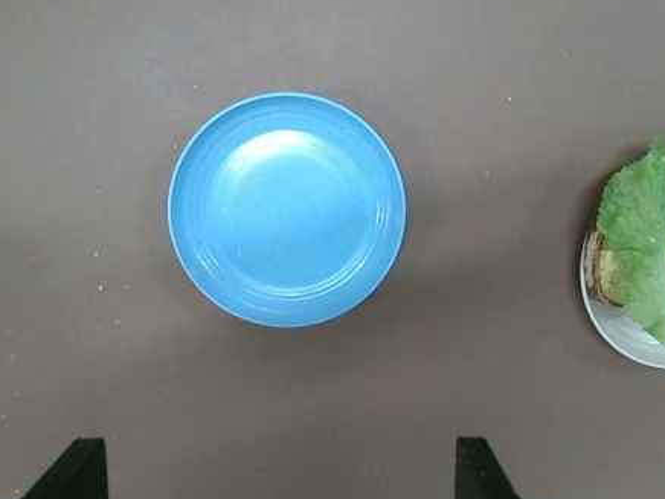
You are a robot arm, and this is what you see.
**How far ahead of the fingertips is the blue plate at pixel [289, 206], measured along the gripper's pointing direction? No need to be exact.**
35 centimetres.

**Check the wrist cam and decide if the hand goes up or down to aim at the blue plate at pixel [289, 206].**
Up.

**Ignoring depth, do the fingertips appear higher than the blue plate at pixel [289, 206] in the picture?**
No.

